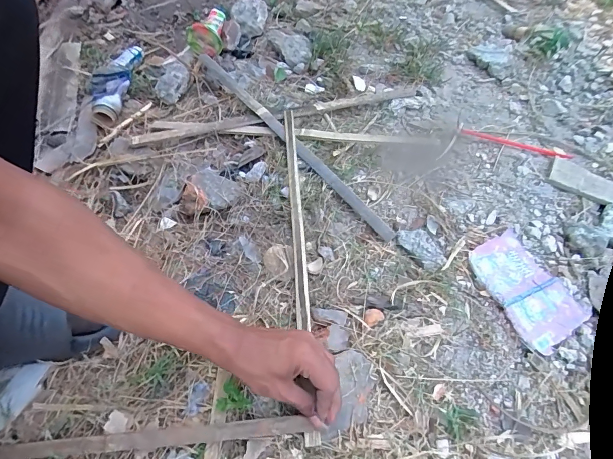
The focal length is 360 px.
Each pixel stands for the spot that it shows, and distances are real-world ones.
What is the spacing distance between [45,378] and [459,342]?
504 millimetres

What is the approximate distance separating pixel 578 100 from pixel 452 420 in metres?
0.641

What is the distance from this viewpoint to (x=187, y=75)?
0.717 m

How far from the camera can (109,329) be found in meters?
0.442

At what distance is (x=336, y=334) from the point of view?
44.8 centimetres

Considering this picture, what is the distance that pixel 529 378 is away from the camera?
17.46 inches

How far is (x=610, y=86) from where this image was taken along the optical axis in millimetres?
687

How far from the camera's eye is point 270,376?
1.147ft

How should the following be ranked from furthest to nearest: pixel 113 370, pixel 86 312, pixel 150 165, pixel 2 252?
1. pixel 150 165
2. pixel 113 370
3. pixel 86 312
4. pixel 2 252

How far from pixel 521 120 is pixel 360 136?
309 millimetres

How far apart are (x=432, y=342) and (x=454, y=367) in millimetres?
38

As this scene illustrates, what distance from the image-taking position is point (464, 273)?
511 millimetres

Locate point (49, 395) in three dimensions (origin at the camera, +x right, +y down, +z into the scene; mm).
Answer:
(-288, 186, 403)

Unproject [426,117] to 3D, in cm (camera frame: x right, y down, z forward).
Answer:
(22.2, -20.9, 66.8)

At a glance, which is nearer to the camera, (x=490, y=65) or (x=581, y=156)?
(x=581, y=156)

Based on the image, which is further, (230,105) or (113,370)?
(230,105)

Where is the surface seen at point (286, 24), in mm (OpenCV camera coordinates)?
(-45, -452, 793)

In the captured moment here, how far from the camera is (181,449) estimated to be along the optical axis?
0.377m

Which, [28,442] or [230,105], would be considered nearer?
[28,442]

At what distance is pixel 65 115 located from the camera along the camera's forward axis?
26.13 inches

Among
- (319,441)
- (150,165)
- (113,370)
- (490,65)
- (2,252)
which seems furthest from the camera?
(490,65)

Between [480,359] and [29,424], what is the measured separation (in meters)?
0.523

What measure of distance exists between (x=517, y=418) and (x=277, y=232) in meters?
0.379
